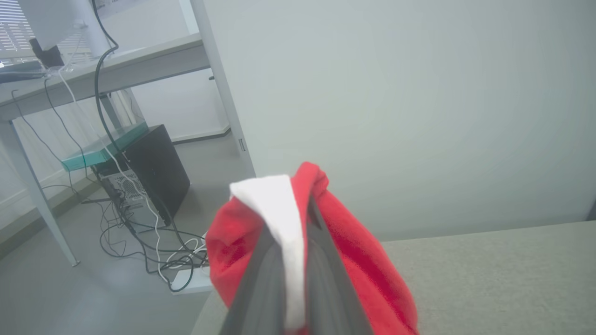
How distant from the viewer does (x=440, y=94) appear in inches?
18.92

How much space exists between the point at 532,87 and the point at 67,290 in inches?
72.70

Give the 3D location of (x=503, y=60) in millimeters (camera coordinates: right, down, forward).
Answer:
(415, -204, 439)

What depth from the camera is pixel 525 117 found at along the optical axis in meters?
0.485

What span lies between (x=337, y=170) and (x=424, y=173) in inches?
8.51

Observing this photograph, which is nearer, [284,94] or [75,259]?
[284,94]

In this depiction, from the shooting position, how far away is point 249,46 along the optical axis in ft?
1.518

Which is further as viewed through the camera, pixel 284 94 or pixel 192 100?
pixel 192 100

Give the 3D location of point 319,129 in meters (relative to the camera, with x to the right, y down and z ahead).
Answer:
(0.057, -0.076, 0.544)

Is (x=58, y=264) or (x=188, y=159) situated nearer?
(x=58, y=264)

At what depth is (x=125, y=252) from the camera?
46.53 inches

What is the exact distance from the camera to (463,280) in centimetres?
29.0

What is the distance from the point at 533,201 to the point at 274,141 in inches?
27.26

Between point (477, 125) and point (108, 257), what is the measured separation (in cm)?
164.2

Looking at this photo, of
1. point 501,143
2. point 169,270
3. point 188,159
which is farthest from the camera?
point 188,159

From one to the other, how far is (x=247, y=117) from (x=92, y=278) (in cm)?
120.3

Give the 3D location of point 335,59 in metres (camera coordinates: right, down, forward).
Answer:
(0.080, -0.207, 0.463)

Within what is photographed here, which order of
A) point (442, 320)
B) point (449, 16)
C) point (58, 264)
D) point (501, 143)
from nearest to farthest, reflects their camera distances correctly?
point (442, 320)
point (449, 16)
point (501, 143)
point (58, 264)

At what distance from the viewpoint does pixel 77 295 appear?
0.999 meters

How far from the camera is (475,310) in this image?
25.4cm

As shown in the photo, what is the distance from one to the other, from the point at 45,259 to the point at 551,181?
2222mm

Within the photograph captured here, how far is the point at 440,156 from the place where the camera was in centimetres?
54.6

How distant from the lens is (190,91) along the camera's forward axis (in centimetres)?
221.3
